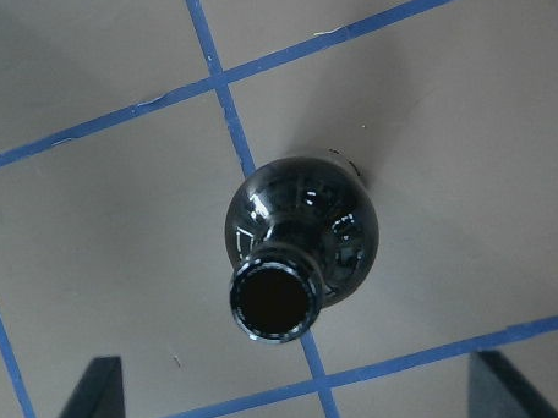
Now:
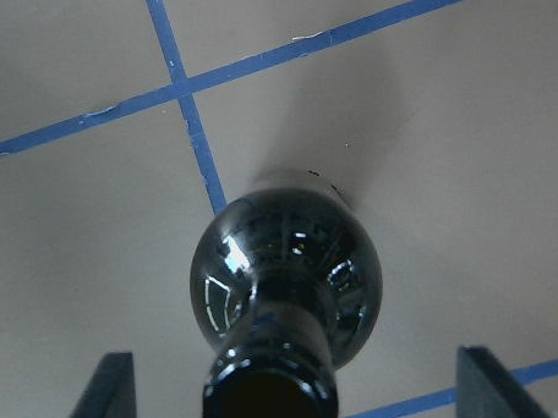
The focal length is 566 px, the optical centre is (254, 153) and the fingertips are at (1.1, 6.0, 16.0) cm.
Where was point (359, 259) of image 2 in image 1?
[359, 214]
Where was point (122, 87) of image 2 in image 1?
[168, 80]
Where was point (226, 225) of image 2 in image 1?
[252, 186]
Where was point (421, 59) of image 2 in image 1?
[429, 49]
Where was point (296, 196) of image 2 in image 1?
[311, 162]
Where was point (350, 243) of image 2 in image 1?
[352, 202]
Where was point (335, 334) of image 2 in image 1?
[335, 268]
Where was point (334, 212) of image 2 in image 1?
[342, 177]
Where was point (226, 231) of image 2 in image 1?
[252, 191]
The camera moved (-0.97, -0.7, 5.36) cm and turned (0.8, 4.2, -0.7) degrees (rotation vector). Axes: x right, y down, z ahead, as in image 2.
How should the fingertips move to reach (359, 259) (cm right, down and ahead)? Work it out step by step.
Match in image 1: (359, 214)
Lens distortion: small
Corrected for the turn = (359, 214) rotated by (-0.8, -4.2, 0.7) degrees = (316, 222)
Shift in x = 316 - 359 = -43 px
Pixels from centre = 316 - 254 = 62 px
Depth = (focal length · move right - pixels from centre · move ahead) / shift = (566 · (-0.97) - 62 · 5.36) / (-43) = (-549.02 - 332.32) / (-43) = -881.34 / (-43) = 20.5 cm
Right of the camera = (x - centre x) · depth / focal length = (359 - 254) · 20.5 / 566 = 3.8 cm
Down from the camera = (y - centre y) · depth / focal length = (259 - 153) · 20.5 / 566 = 3.8 cm
From the fingertips = (right, down, depth) - fingertips = (3.8, 3.8, 20.5) - (1.1, 6.0, 16.0) = (2.7, -2.2, 4.5) cm
Between the fingers? no
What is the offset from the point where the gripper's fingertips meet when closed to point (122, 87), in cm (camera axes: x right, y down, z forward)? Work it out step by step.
Match in image 1: (168, 80)
Lens distortion: small
Corrected for the turn = (168, 80) rotated by (-0.8, -4.2, 0.7) degrees = (126, 86)
Shift in x = 126 - 122 = 4 px, too small to triangulate
Depth ≈ 36.4 cm
Right of the camera = (x - centre x) · depth / focal length = (122 - 254) · 36.4 / 566 = -8.5 cm
Down from the camera = (y - centre y) · depth / focal length = (87 - 153) · 36.4 / 566 = -4.2 cm
From the fingertips = (right, down, depth) - fingertips = (-8.5, -4.2, 36.4) - (1.1, 6.0, 16.0) = (-9.6, -10.2, 20.4) cm
Between the fingers? no
